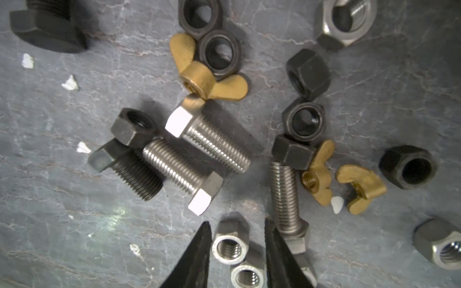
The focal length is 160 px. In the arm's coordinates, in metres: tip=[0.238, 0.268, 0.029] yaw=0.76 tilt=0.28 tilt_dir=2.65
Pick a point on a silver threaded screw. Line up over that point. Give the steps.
Silver threaded screw: at (284, 190)
Going straight down, the gripper lands at: (242, 210)
Error right in the picture: about 0.025 m
Error up in the picture: about 0.022 m
Picture right, in the arm's axes = (cos(yaw), sin(yaw)) = (cos(0.76), sin(0.76)) = (0.725, 0.689)
Picture up, in the arm's axes = (-sin(yaw), cos(yaw)) = (-0.689, 0.725)
Move = error right * picture right + error up * picture up = 0.025 * (0.725, 0.689) + 0.022 * (-0.689, 0.725) = (0.003, 0.033) m
New position = tip + move = (0.238, 0.268) + (0.003, 0.033) = (0.241, 0.301) m
Length of the move = sqrt(0.003^2 + 0.033^2) = 0.033 m
Already lined up (within 0.02 m)? 0.033 >= 0.02, so no
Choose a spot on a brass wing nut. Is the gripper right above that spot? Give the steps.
Brass wing nut: at (197, 79)
Going straight down, the gripper lands at: (242, 210)
Error right in the picture: about -0.023 m
Error up in the picture: about 0.080 m
Picture right, in the arm's axes = (cos(yaw), sin(yaw)) = (cos(0.76), sin(0.76)) = (0.725, 0.689)
Picture up, in the arm's axes = (-sin(yaw), cos(yaw)) = (-0.689, 0.725)
Move = error right * picture right + error up * picture up = -0.023 * (0.725, 0.689) + 0.080 * (-0.689, 0.725) = (-0.072, 0.042) m
New position = tip + move = (0.238, 0.268) + (-0.072, 0.042) = (0.166, 0.310) m
Length of the move = sqrt((-0.072)^2 + 0.042^2) = 0.083 m
Lined up (within 0.02 m)? 0.083 >= 0.02, so no
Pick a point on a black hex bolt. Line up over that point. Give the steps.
Black hex bolt: at (42, 25)
Going straight down, the gripper lands at: (242, 210)
Error right in the picture: about -0.098 m
Error up in the picture: about 0.103 m
Picture right, in the arm's axes = (cos(yaw), sin(yaw)) = (cos(0.76), sin(0.76)) = (0.725, 0.689)
Picture up, in the arm's axes = (-sin(yaw), cos(yaw)) = (-0.689, 0.725)
Move = error right * picture right + error up * picture up = -0.098 * (0.725, 0.689) + 0.103 * (-0.689, 0.725) = (-0.142, 0.007) m
New position = tip + move = (0.238, 0.268) + (-0.142, 0.007) = (0.096, 0.275) m
Length of the move = sqrt((-0.142)^2 + 0.007^2) = 0.142 m
Already lined up (within 0.02 m)? 0.142 >= 0.02, so no
